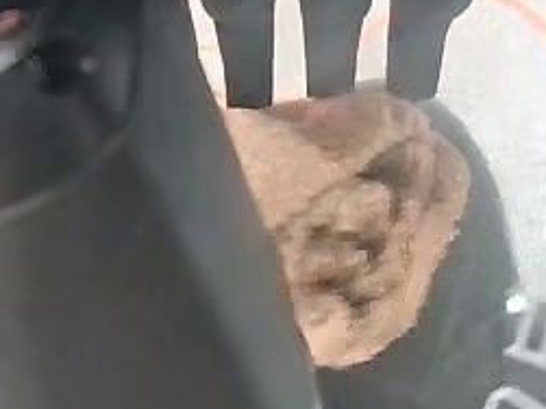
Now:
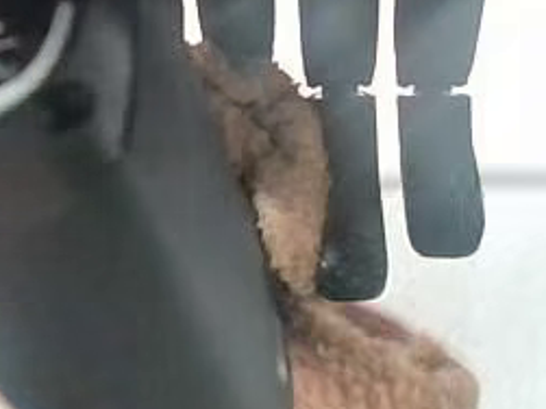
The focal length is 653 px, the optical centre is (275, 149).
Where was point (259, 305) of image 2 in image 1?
on the gripper
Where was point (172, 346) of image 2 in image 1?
on the gripper
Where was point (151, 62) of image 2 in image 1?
on the gripper
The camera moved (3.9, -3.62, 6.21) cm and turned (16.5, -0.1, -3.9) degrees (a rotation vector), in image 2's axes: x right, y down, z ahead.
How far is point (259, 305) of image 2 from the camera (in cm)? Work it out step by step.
Match in image 1: it moves with the camera, so can't triangulate
Depth by eye ≈ 8.7 cm
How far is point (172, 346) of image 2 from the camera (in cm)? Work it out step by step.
Match in image 1: it moves with the camera, so can't triangulate
Depth by eye ≈ 7.5 cm
